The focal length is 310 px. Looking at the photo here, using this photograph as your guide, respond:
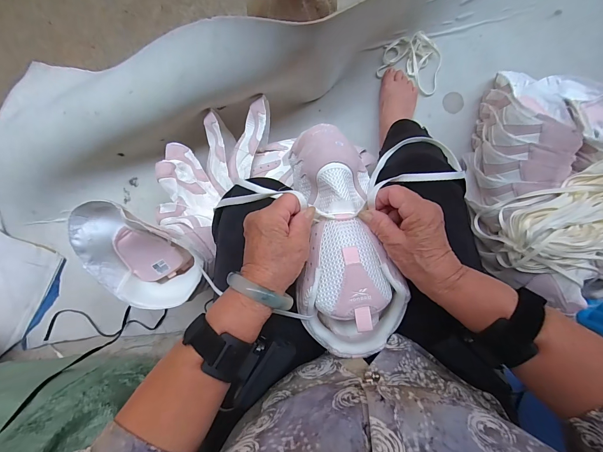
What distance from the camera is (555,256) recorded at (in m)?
0.523

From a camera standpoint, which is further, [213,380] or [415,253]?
[415,253]

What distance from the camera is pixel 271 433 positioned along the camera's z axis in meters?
0.224

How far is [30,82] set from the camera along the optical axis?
32.28 inches

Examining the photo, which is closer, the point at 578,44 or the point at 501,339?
the point at 501,339

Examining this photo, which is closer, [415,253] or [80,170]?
[415,253]

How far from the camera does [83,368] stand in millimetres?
593

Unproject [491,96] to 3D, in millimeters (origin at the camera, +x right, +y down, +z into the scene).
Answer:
(414, -282, 668)

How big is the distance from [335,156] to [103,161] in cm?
67.4

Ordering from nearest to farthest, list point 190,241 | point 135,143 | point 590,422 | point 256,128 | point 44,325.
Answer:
point 590,422, point 190,241, point 256,128, point 135,143, point 44,325

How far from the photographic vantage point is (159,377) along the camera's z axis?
0.829 feet

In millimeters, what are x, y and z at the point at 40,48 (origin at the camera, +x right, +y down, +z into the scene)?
(-735, -499, 861)

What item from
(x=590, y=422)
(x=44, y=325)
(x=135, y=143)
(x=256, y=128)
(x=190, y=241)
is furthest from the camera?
(x=44, y=325)

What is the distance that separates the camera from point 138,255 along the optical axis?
543 millimetres

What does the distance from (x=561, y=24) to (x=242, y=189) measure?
2.828 ft

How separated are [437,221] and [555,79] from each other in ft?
2.242

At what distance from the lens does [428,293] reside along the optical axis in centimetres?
28.9

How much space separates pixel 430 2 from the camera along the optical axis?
0.673 m

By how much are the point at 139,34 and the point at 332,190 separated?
81.8cm

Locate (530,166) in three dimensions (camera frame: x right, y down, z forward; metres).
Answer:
(0.418, -0.109, 0.557)

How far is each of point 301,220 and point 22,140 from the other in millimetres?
834

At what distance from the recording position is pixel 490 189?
597mm

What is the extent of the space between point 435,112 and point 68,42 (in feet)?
3.306
